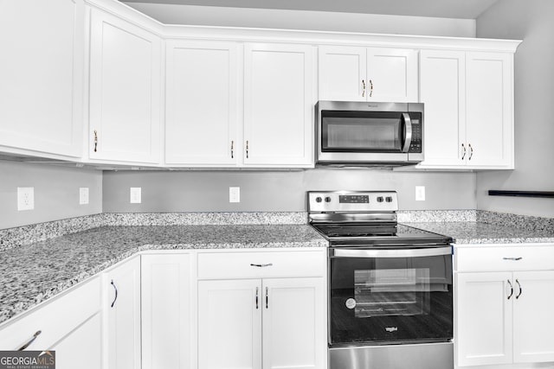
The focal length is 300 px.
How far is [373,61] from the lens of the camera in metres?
2.12

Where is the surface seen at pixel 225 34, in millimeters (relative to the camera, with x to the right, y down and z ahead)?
(-349, -1014, 2018)

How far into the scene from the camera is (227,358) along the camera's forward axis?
5.51 feet

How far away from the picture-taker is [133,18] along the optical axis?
1837 millimetres

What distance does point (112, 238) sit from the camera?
71.2 inches

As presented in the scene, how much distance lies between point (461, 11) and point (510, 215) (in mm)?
1694

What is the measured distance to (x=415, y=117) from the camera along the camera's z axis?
2.05 metres

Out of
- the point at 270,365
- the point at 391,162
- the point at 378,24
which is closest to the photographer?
the point at 270,365

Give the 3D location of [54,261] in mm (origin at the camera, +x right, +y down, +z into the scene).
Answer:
(-932, 322, 1246)

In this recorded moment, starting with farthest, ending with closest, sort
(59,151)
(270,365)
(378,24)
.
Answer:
(378,24), (270,365), (59,151)

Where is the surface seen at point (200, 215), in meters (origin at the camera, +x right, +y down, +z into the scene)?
(-0.60, 0.24, 2.32)

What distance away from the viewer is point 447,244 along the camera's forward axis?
1.79 metres

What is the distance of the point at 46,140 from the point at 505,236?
8.29 feet

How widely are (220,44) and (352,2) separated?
113cm

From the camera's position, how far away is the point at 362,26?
8.25ft

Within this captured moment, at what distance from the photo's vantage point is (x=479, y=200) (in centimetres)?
251

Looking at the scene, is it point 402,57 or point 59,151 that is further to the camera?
point 402,57

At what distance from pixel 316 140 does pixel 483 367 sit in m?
1.79

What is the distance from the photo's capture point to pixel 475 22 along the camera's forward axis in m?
2.59

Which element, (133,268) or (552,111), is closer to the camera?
(133,268)

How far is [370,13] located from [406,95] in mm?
891

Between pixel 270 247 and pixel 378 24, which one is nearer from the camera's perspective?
pixel 270 247

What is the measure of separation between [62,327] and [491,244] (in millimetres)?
2161
